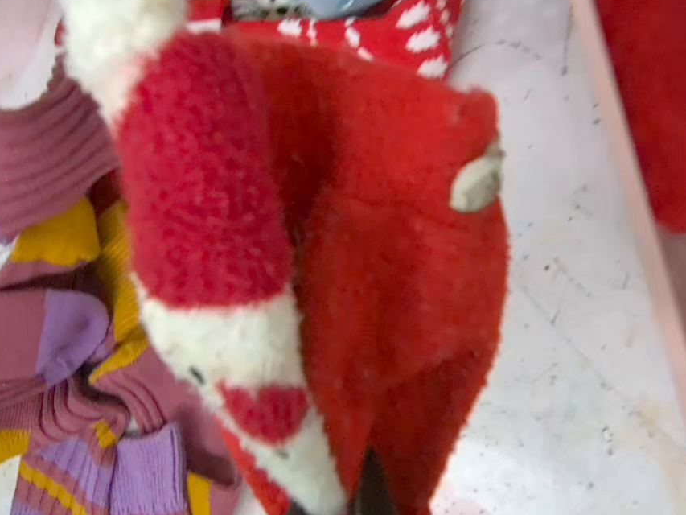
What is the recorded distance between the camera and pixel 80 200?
31.2cm

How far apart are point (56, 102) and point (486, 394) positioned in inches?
9.98

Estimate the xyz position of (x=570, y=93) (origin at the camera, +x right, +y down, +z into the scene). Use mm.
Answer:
(107, -73, 249)

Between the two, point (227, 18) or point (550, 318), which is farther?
point (227, 18)

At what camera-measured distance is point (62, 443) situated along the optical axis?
360 millimetres

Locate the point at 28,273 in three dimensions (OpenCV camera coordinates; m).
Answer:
(-0.179, 0.007, 0.306)

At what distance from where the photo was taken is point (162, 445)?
31.6cm

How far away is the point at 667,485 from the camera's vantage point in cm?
24.2

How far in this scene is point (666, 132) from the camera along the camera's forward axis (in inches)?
6.66

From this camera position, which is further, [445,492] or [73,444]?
[73,444]

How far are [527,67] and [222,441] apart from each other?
246 mm

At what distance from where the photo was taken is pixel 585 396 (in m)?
0.25

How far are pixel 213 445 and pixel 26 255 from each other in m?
0.14

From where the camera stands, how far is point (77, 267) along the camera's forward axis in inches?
12.73

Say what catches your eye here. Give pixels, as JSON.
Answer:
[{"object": "fluffy red sock", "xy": [400, 249]}]

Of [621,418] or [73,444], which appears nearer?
[621,418]

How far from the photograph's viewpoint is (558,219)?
0.831ft

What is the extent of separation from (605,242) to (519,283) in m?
0.04
